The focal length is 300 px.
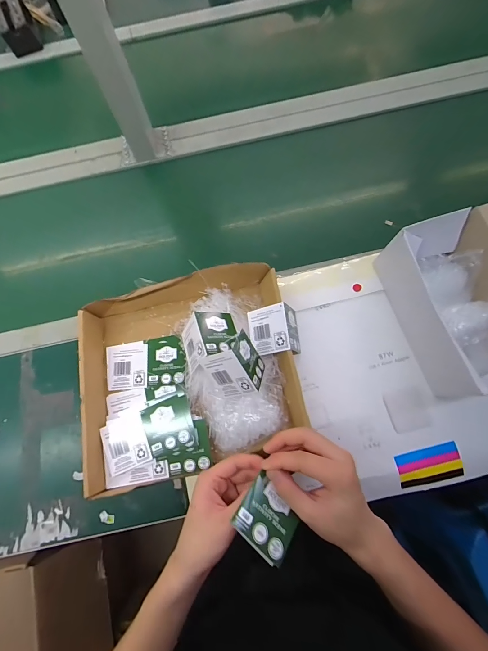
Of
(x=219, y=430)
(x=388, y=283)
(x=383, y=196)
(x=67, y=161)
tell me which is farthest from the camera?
(x=67, y=161)

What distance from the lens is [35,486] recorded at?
0.454 metres

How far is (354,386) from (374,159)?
46.1 centimetres

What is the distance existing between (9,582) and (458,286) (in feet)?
4.022

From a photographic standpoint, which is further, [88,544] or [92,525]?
[88,544]

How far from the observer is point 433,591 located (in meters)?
0.318

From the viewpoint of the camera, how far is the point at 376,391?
1.490 feet

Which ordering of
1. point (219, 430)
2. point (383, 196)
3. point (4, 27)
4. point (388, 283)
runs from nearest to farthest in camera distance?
point (219, 430), point (388, 283), point (383, 196), point (4, 27)

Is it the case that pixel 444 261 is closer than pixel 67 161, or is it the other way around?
pixel 444 261

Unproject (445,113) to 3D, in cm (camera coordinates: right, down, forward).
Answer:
(40.1, -42.0, 60.0)

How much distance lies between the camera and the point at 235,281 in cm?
50.0

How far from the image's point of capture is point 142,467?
427 mm

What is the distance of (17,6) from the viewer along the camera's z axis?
2.255ft

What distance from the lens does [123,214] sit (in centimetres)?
83.5

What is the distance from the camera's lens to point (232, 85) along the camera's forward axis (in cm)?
101.5

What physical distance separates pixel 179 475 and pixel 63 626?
20.18 inches

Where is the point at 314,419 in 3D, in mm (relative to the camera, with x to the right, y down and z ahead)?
(112, 149, 479)

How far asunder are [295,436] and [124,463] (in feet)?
0.850

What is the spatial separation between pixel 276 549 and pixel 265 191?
636mm

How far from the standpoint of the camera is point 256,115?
24.70 inches

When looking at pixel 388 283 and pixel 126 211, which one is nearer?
pixel 388 283

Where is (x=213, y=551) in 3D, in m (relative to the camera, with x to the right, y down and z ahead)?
(-0.032, 0.232, 0.310)

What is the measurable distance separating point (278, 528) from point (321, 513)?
0.147 feet
